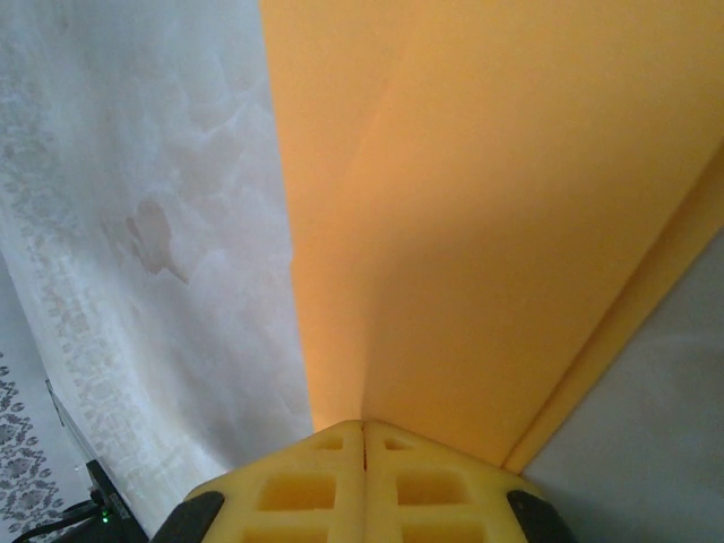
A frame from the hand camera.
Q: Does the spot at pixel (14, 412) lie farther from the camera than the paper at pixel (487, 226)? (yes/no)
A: yes
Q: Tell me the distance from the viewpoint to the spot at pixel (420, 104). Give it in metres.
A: 0.061 metres
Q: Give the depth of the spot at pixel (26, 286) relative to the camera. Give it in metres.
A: 0.452 metres
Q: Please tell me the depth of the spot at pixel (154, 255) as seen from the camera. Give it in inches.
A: 6.0 inches
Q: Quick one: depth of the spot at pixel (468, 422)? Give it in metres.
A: 0.073 metres
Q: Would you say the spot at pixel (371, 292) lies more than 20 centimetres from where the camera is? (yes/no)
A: no
